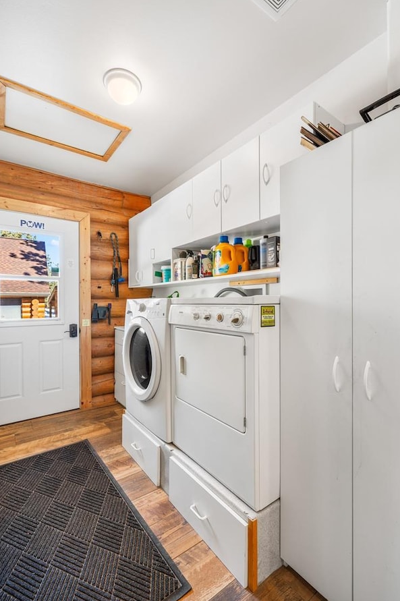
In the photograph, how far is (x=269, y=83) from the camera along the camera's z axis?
5.85 ft

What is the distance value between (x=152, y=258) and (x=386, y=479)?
2513 mm

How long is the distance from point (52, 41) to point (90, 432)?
2846 millimetres

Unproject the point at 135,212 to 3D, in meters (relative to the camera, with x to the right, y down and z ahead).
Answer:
(-0.84, -1.13, 3.54)

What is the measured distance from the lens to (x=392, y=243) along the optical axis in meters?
0.89

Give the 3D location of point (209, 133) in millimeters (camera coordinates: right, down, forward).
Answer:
(75, -1390, 2288)

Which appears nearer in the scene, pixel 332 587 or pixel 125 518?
pixel 332 587

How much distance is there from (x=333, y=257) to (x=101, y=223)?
2.88m

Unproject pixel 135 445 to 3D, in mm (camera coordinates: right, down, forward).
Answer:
(-478, 1074, 2034)

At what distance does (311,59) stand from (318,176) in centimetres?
104

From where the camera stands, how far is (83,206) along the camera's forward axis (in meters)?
3.15

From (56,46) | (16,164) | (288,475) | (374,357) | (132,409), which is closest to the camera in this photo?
(374,357)

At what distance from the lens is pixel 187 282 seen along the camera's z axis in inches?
96.1

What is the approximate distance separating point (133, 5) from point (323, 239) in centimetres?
142

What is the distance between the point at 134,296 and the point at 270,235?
2.03 metres

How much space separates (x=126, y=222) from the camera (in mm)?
3475

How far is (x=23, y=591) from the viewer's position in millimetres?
1145

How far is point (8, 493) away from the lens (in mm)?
1732

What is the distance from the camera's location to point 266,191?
66.5 inches

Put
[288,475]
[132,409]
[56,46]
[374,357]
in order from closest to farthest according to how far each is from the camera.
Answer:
1. [374,357]
2. [288,475]
3. [56,46]
4. [132,409]

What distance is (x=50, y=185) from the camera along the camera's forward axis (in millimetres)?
2938

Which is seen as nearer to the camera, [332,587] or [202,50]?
[332,587]

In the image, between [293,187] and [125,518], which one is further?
[125,518]
